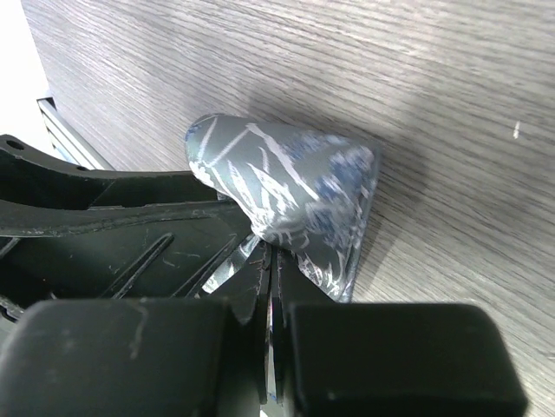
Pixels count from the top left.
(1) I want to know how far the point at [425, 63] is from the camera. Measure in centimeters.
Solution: around 9.6 cm
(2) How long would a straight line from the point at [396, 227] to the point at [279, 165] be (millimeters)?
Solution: around 50 mm
